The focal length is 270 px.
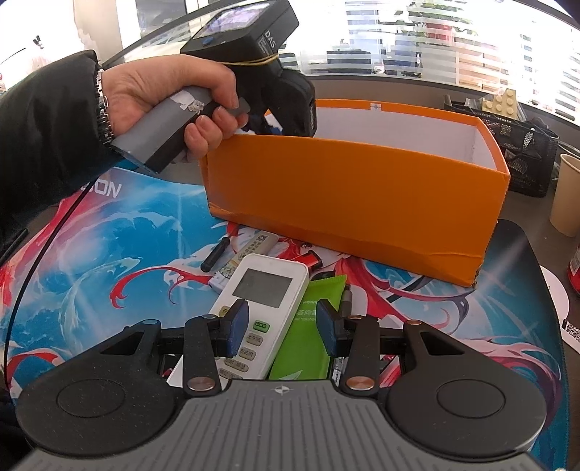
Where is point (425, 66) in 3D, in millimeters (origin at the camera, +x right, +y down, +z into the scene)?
(253, -303, 347)

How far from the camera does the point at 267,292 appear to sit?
7.22 inches

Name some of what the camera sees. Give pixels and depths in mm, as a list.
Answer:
- white remote (265,294): 182 mm

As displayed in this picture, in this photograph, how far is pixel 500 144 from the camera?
0.920 ft

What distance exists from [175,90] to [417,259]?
0.222 meters

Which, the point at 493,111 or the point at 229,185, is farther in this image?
the point at 493,111

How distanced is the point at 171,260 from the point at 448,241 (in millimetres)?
254

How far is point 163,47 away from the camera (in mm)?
561

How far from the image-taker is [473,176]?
0.449 feet

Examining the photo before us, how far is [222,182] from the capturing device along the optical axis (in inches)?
10.60

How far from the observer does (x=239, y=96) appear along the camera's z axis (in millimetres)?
206

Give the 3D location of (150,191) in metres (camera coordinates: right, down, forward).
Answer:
(-0.218, -0.083, 0.417)

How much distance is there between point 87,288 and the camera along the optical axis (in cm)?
24.5

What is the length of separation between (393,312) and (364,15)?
18.92 inches

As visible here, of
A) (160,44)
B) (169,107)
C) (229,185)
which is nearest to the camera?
(169,107)

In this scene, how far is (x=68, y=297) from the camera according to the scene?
23.6 cm

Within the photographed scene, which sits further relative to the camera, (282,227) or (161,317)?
(282,227)

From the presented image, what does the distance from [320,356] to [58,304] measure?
289 millimetres
